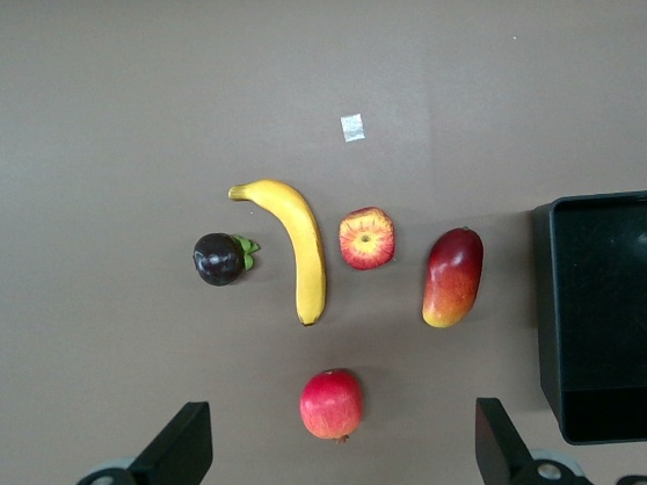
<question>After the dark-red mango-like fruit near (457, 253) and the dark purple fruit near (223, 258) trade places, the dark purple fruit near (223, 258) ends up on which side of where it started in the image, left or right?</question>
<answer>right</answer>
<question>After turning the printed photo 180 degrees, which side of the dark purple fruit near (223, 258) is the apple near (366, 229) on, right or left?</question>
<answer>left</answer>
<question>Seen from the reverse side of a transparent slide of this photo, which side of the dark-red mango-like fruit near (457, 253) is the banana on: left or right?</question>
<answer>right</answer>
